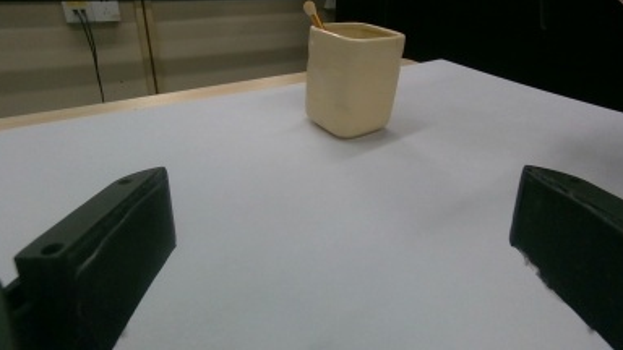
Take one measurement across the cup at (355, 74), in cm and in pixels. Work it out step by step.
True size ~ 9.9 cm
Edge pixels: (307, 66), (397, 82)
Size in pixels = sqrt((397 - 307)**2 + (82 - 66)**2) = 91 px
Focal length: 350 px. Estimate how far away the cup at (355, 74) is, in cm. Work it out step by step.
Distance from the camera = focal length * true size / size in pixels = 350 * 9.9 / 91 = 38.1 cm
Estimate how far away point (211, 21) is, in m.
1.537
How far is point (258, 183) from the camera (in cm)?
31.1
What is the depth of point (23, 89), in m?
1.217
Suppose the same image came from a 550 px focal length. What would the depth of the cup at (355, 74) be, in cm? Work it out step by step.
Distance from the camera = focal length * true size / size in pixels = 550 * 9.9 / 91 = 59.8 cm
